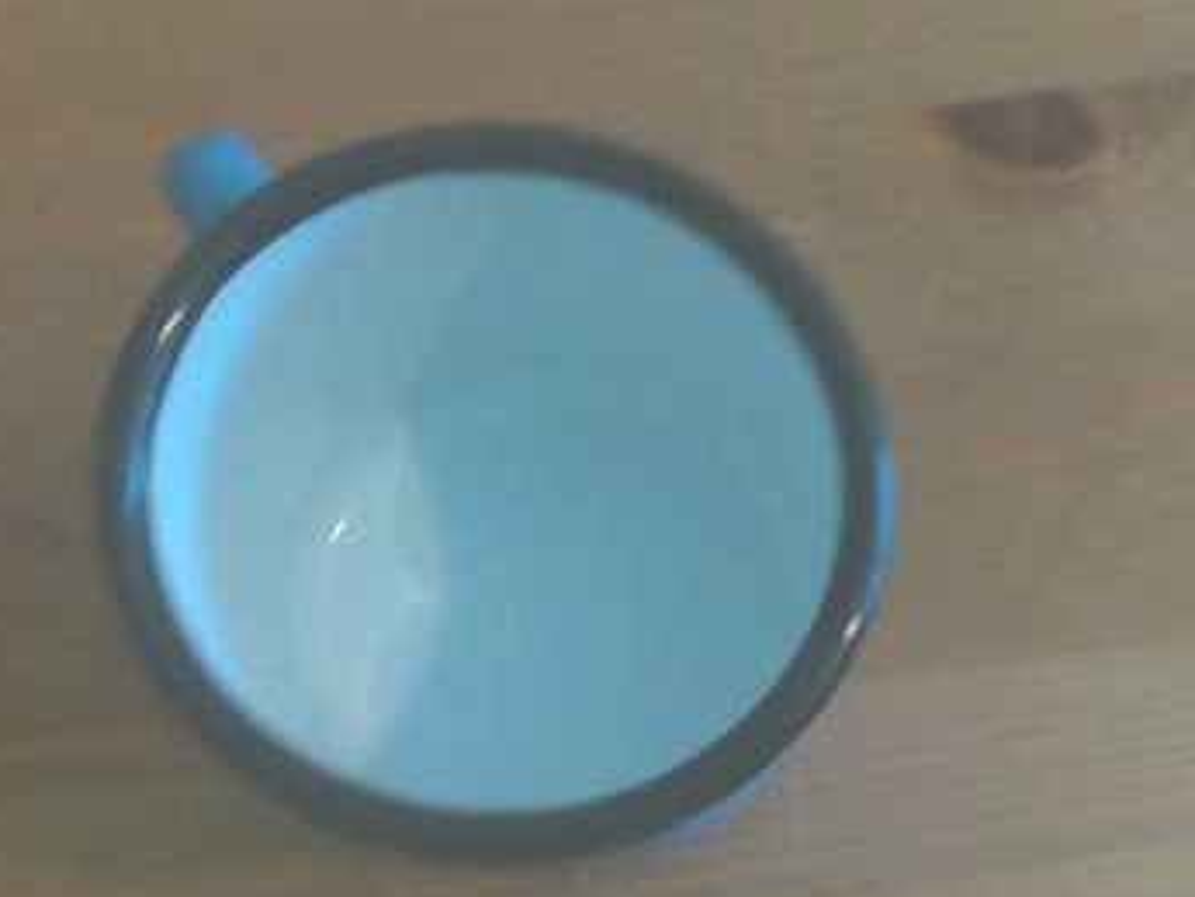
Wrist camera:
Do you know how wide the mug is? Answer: about 10.0 centimeters
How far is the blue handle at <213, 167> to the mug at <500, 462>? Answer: about 5.7 centimeters
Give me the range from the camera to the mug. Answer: about 30.9 centimeters
